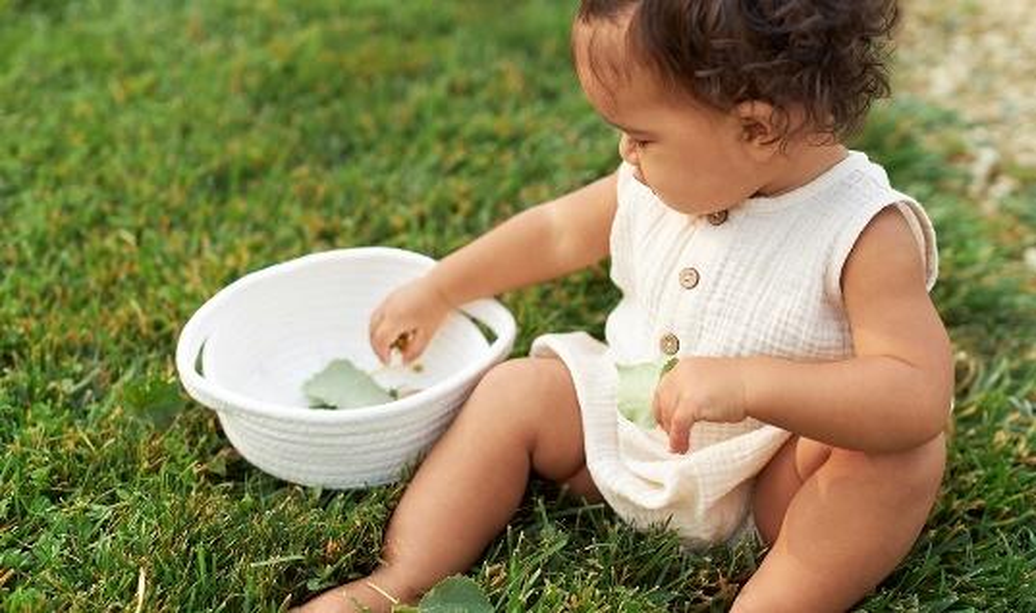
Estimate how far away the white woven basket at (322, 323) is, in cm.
160.6
